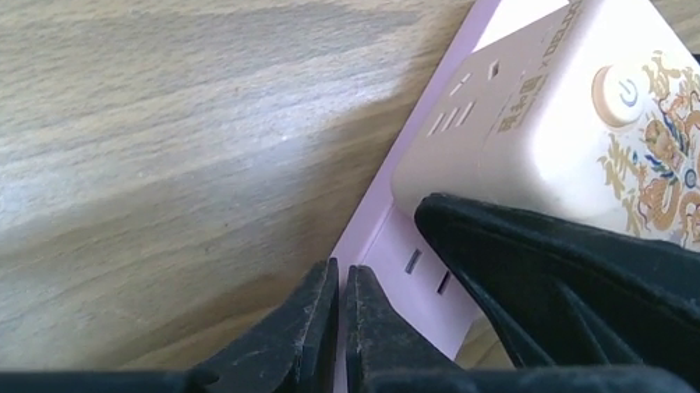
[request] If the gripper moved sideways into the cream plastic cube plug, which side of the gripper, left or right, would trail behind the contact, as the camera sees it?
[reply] left
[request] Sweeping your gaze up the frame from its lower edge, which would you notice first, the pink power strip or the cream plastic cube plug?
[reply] the pink power strip
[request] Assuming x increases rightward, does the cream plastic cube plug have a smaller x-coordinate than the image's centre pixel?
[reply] no
